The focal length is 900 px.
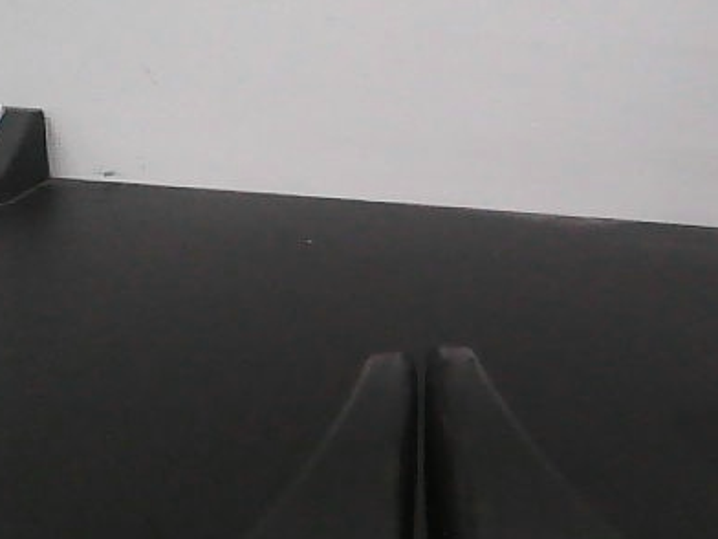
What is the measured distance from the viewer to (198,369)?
0.570 metres

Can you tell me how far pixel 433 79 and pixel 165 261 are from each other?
30.0 centimetres

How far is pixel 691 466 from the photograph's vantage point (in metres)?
0.489

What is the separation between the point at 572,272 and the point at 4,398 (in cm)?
42.8

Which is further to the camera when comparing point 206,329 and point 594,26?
point 594,26

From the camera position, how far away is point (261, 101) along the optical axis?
34.08 inches

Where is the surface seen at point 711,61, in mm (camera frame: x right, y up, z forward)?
(322, 190, 802)

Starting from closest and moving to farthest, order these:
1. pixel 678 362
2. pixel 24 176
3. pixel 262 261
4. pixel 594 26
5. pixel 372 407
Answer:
pixel 372 407, pixel 678 362, pixel 262 261, pixel 594 26, pixel 24 176

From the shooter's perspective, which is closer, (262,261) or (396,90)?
(262,261)

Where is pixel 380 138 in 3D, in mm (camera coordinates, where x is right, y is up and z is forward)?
(20, 126, 865)

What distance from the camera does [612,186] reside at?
856 mm

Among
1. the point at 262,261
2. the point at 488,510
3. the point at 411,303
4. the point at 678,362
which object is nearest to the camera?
the point at 488,510

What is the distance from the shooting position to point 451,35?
0.818m

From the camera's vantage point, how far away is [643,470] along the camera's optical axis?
19.06 inches

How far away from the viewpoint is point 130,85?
87.6 cm

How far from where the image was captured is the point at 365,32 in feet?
2.712

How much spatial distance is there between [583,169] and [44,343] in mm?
506

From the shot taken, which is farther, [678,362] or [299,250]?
[299,250]

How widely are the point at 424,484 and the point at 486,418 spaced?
10 mm

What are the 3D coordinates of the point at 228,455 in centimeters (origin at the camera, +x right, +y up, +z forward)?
(-6.7, -9.6, 48.7)

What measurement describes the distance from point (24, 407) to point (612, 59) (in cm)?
57.1

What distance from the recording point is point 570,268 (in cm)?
73.9

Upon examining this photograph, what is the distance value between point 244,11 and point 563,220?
35.7 centimetres
